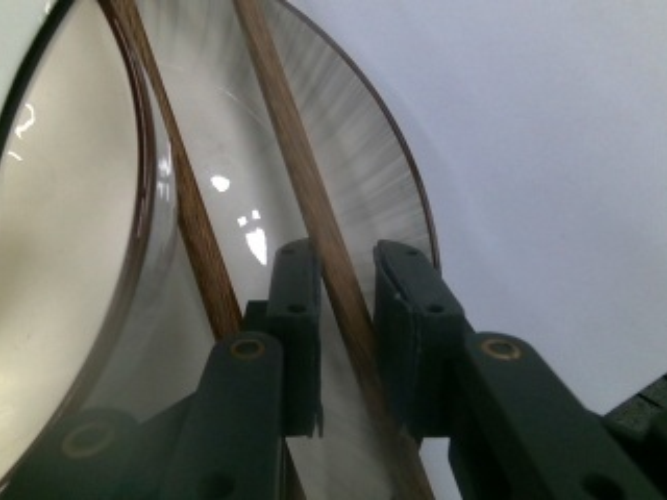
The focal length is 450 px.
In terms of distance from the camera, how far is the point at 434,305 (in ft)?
0.244

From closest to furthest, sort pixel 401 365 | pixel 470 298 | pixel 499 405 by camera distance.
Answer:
1. pixel 499 405
2. pixel 401 365
3. pixel 470 298

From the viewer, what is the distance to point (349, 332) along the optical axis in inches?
3.61

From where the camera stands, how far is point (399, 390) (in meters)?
0.081

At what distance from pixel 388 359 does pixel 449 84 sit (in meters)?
0.100

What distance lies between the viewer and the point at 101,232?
0.343ft

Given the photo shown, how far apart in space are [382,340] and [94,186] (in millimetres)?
77

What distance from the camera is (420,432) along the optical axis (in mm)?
76

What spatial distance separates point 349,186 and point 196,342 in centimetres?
4.7

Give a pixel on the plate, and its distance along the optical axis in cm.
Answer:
(380,157), 11.3 cm

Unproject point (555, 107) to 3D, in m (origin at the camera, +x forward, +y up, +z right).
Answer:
(0.150, 0.046, 0.071)

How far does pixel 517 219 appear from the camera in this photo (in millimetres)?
142

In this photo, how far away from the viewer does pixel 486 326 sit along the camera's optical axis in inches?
5.33

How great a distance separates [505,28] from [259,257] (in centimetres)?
11.6

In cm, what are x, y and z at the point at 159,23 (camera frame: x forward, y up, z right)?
(11.5, 5.9, -4.5)

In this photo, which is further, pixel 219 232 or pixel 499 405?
pixel 219 232

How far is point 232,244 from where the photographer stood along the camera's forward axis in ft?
0.340
